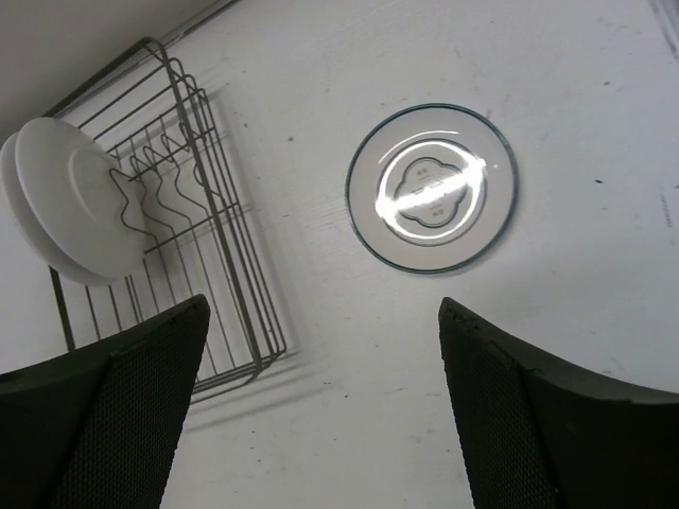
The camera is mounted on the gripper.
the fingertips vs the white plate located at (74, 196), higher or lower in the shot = lower
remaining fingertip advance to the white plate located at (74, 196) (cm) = 25.2
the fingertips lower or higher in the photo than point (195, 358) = higher
